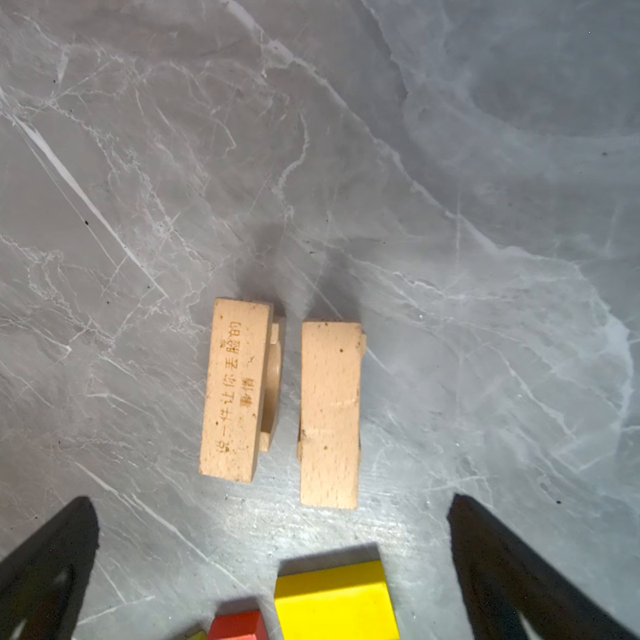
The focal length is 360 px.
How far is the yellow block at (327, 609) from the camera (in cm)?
18.8
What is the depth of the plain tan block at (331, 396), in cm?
14.6
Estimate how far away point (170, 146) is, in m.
0.200
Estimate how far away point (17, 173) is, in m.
0.216
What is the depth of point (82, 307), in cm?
21.5
